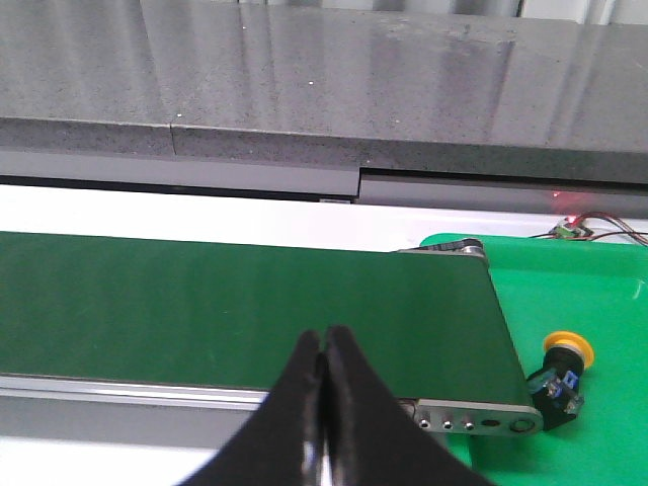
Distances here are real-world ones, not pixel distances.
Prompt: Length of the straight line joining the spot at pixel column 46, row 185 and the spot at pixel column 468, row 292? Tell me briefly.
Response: The distance is about 21.0 inches.

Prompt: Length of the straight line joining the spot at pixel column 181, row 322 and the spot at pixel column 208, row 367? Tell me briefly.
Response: The distance is about 1.8 inches.

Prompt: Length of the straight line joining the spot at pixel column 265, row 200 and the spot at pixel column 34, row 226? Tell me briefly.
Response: The distance is about 10.2 inches.

